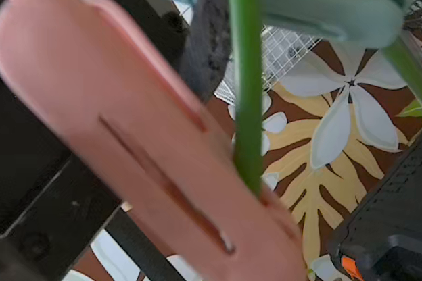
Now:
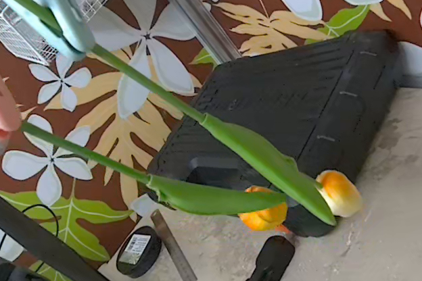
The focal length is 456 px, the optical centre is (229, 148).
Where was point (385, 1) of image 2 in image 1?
out of view
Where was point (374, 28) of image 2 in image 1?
out of view
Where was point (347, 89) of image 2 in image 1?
out of view
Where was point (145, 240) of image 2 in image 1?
out of view
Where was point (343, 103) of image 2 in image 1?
out of view
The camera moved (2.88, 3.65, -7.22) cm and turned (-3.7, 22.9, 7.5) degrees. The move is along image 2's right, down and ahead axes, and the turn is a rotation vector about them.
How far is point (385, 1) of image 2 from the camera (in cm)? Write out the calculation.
In image 1: out of view, so can't triangulate
Depth: about 57.6 cm
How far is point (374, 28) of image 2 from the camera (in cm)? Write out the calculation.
In image 1: out of view, so can't triangulate
Depth: about 63.0 cm
